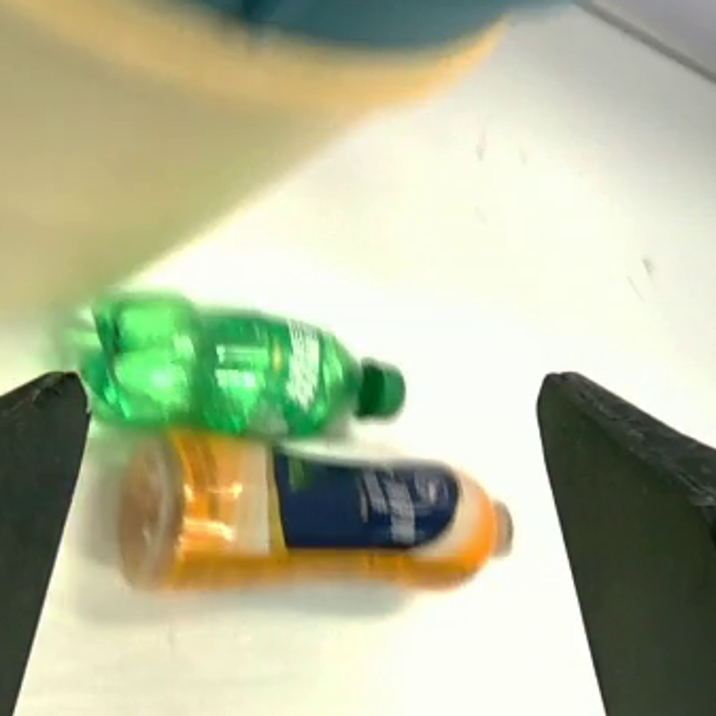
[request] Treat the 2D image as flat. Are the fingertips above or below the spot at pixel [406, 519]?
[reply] above
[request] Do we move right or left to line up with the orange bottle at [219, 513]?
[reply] left
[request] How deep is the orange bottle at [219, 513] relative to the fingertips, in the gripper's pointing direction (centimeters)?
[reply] 5.7
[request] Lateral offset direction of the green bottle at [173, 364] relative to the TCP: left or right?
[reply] left
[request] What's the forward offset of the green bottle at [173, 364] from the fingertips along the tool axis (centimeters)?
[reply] 11.6
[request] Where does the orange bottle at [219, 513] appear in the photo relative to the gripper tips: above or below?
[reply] below
